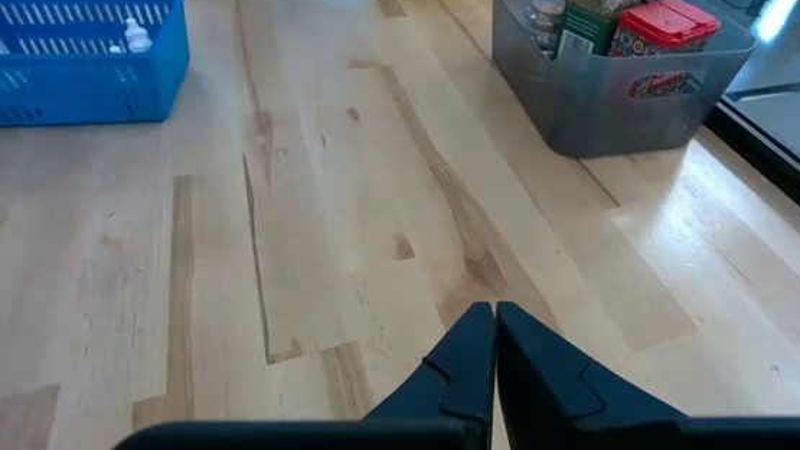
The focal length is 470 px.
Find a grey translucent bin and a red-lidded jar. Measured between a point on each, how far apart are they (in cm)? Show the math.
Grey translucent bin: at (594, 121), depth ≈ 32.3 cm
Red-lidded jar: at (665, 26), depth ≈ 31.3 cm
Difference in the image plane ≈ 7.7 cm
Depth difference = 32.3 - 31.3 = 1.0 cm
Total distance = √(difference in the image plane² + depth difference²) = √(7.7² + 1.0²) = 7.8 cm
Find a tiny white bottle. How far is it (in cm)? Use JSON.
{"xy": [136, 33], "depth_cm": 33.9}
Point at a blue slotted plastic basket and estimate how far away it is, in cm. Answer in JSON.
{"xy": [72, 84], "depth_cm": 30.4}
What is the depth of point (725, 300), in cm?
26.9
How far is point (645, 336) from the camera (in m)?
0.249
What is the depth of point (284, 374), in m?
0.222
